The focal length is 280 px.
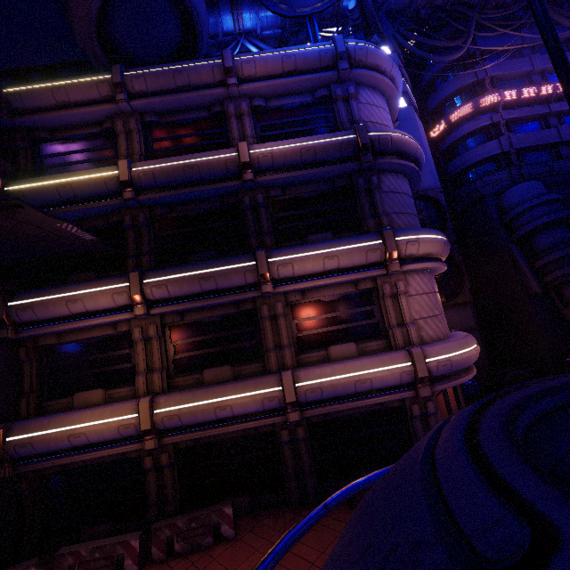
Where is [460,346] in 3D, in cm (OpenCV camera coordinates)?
(673, 238, 1096)

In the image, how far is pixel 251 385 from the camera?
1022 centimetres

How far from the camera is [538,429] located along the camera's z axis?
203 centimetres

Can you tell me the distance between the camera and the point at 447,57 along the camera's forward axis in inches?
922

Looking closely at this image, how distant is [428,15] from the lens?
26109 millimetres

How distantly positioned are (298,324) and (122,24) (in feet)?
49.7

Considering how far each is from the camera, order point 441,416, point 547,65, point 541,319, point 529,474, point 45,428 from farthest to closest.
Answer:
point 547,65 > point 541,319 > point 441,416 > point 45,428 > point 529,474

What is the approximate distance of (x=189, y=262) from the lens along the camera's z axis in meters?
11.9

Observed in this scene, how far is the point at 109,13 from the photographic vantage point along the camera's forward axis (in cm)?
1194

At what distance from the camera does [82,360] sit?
1139 cm

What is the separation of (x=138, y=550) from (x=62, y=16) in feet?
77.3

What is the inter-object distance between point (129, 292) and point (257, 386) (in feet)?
19.4

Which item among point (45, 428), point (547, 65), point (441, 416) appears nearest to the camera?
point (45, 428)

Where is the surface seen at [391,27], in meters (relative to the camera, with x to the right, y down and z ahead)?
(8.90, -21.57, 23.84)

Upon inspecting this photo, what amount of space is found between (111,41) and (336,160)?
37.8ft

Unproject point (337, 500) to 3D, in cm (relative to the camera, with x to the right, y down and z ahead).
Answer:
(69, 282, 372)

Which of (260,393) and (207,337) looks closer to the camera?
(260,393)

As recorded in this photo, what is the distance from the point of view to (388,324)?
11523 mm

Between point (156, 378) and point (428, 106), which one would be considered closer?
point (156, 378)

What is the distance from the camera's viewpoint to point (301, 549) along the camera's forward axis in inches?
317

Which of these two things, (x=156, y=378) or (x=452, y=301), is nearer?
(x=156, y=378)

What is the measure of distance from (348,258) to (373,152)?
4952mm

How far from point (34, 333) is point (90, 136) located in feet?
29.7
